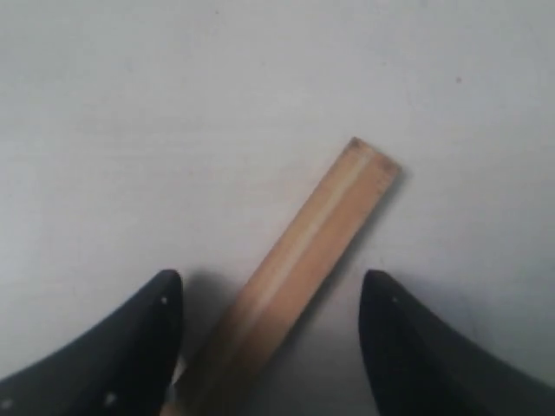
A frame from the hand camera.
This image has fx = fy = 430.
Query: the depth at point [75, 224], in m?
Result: 0.133 meters
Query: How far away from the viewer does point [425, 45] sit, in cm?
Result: 14.6 centimeters
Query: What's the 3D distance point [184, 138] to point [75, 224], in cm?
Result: 4.3 centimeters
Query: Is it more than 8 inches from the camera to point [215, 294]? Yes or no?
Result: no
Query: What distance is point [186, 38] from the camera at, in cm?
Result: 14.5 centimeters
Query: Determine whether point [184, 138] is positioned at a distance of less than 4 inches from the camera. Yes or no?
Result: no
